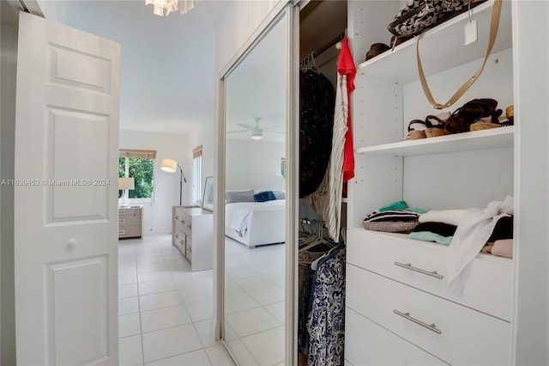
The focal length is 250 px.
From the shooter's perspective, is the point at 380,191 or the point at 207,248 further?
the point at 207,248

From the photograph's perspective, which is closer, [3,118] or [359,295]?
[359,295]

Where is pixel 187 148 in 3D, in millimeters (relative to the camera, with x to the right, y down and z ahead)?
(-2310, -922, 6734)

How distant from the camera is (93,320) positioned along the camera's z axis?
1.51 meters

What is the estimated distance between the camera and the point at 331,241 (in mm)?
1504

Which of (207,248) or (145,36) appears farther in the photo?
(207,248)

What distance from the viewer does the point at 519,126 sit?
47 cm

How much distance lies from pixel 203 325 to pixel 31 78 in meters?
2.12

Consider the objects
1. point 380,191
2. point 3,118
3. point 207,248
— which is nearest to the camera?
point 380,191

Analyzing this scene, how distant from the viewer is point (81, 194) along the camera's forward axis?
4.80 feet

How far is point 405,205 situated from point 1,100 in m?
2.17

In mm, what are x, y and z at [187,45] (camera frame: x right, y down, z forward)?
(-834, -1311, 2432)

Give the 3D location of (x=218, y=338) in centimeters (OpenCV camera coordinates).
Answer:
(-45, 124, 204)

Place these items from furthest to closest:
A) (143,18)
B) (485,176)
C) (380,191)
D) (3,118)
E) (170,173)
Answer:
(170,173) > (143,18) > (3,118) > (380,191) > (485,176)

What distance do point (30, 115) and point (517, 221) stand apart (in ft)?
6.40

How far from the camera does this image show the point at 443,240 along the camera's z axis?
2.62 ft

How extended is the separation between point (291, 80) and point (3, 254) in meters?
1.80

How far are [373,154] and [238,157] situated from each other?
100 centimetres

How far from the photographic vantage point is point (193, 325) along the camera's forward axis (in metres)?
2.24

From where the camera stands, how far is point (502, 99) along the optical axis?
2.93 ft

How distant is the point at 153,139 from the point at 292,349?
6.29 m

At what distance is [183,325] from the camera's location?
2.24m

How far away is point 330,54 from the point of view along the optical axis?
64.5 inches
